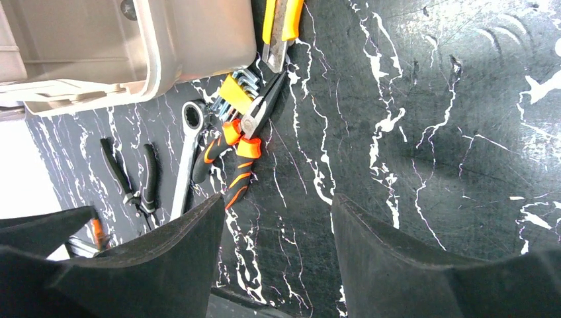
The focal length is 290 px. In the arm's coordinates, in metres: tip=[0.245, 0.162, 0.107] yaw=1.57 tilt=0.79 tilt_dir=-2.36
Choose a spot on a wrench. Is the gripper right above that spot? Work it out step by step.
Wrench: at (193, 112)
Spot straight below the gripper: (341, 150)
Error right in the image ≈ -0.166 m
Error up in the image ≈ 0.014 m
Image right, in the arm's axes = (cos(yaw), sin(yaw)) = (cos(1.57), sin(1.57)) = (0.001, 1.000)
Image up, in the arm's axes = (-sin(yaw), cos(yaw)) = (-1.000, 0.001)
Move = error right · image right + error up · image up = -0.166 · (0.001, 1.000) + 0.014 · (-1.000, 0.001) = (-0.014, -0.166) m
Goal = tip + move = (0.245, 0.162) + (-0.014, -0.166) = (0.231, -0.004) m
Distance to move = √((-0.014)² + (-0.166)²) = 0.167 m
Lined up (within 0.02 m)? 0.167 ≥ 0.02, so no
